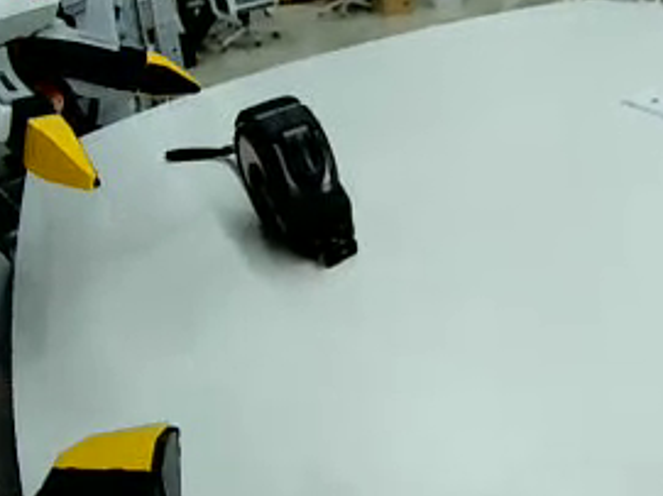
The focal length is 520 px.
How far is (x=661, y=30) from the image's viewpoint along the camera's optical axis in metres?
0.69

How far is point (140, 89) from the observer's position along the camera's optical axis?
33.9 centimetres

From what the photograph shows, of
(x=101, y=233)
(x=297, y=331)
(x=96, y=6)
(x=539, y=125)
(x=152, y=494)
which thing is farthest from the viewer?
(x=96, y=6)

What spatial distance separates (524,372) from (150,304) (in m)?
0.21

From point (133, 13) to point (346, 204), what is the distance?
1.37m

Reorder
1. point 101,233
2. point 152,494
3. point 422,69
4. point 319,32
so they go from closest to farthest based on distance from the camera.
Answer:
point 152,494 → point 101,233 → point 422,69 → point 319,32

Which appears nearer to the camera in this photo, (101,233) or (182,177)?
(101,233)

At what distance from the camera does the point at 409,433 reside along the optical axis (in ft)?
0.68

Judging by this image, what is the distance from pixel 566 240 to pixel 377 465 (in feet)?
0.59

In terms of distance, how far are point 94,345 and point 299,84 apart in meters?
0.43

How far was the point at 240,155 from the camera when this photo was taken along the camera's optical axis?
34.5cm

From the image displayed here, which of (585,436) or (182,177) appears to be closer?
(585,436)

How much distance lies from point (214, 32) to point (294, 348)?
4.08 meters

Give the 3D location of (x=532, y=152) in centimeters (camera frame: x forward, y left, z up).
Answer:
(38.6, -15.9, 7.5)

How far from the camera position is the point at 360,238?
0.33 m

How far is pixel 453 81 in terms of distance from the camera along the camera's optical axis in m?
0.55

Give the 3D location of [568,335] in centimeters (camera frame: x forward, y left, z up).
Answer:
(23.0, -11.3, -4.6)

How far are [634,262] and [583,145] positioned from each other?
0.16 meters

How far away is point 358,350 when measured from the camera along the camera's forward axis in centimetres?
24.9

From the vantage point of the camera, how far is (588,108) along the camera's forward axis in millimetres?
446

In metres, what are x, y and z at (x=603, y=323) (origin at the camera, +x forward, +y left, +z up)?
(0.231, -0.132, -0.041)

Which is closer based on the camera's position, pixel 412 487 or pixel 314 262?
pixel 412 487

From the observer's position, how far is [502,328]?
0.801ft
